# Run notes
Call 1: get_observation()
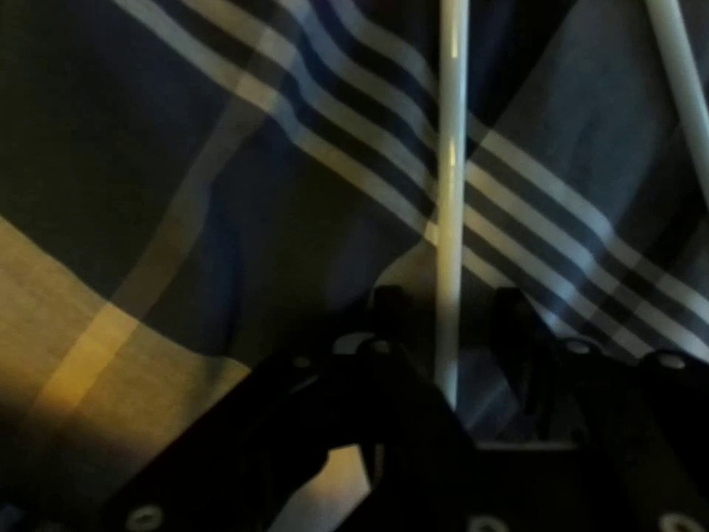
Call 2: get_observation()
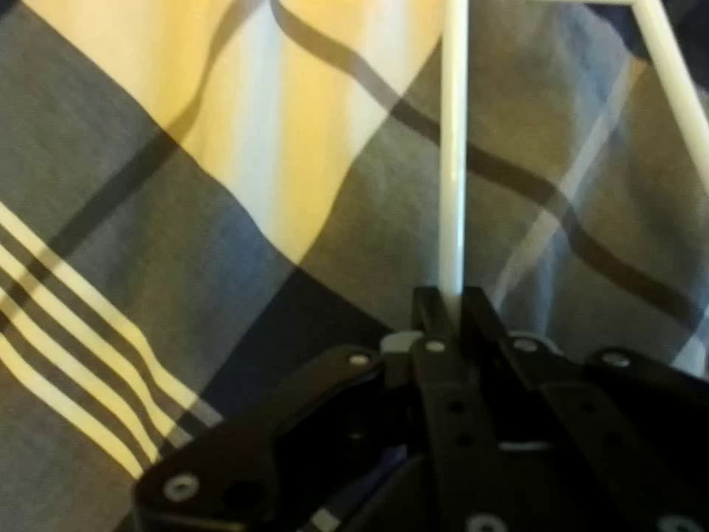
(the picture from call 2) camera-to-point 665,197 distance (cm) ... 22
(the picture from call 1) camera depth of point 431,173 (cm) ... 15
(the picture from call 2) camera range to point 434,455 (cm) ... 8
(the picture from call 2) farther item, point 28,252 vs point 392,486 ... point 28,252
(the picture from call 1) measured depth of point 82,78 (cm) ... 12
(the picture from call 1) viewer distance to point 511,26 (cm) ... 14
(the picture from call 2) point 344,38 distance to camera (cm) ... 22
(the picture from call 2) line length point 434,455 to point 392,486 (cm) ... 1
